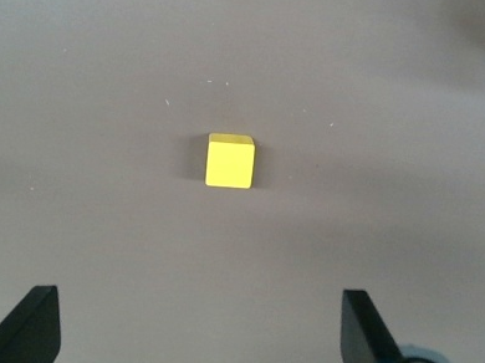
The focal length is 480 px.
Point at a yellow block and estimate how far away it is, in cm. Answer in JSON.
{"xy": [231, 152], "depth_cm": 51.8}
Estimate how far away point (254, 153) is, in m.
0.519
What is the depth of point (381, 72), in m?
0.555
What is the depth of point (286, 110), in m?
0.561
